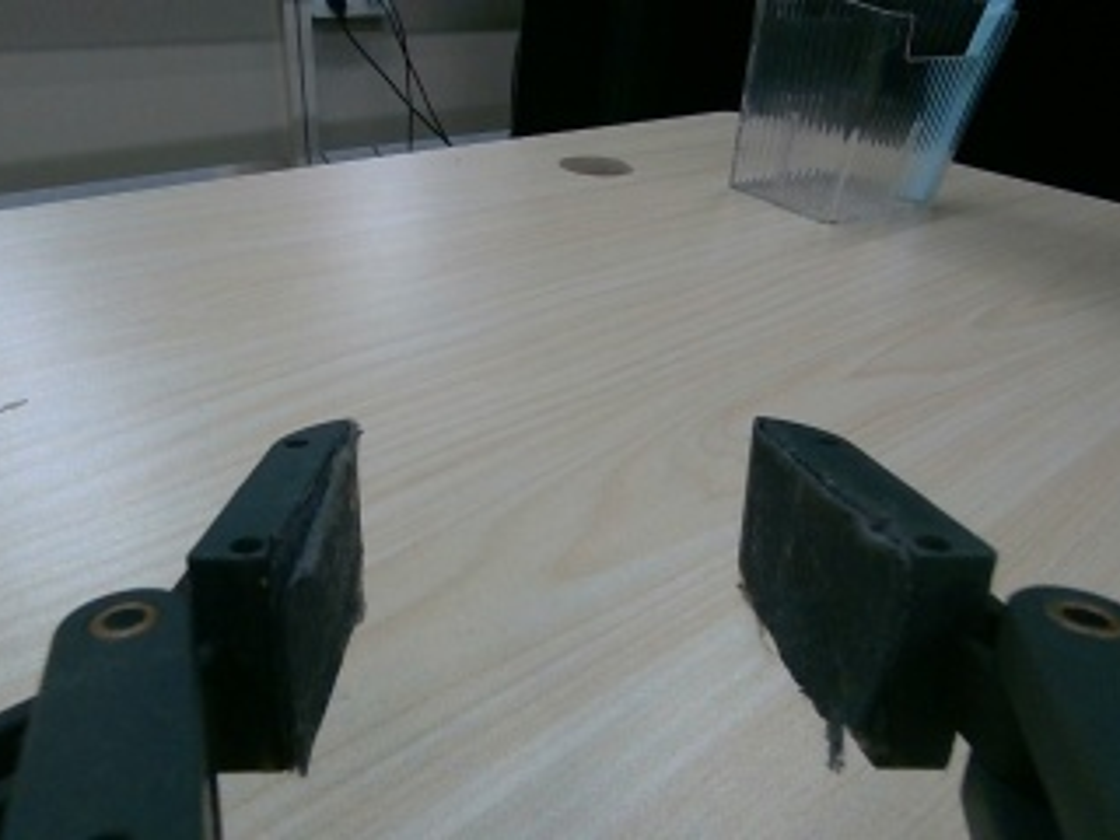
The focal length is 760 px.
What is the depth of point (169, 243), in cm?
34.9
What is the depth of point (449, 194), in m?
0.428
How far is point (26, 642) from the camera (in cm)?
16.3
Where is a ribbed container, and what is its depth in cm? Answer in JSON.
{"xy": [866, 71], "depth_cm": 37.1}
